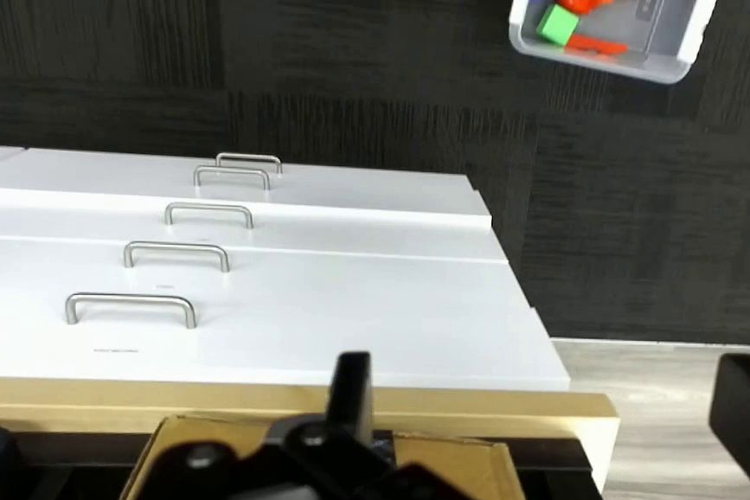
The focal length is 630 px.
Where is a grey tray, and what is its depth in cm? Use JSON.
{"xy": [622, 39], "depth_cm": 123.8}
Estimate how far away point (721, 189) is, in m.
1.390
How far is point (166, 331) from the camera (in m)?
0.573
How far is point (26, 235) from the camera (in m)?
0.760
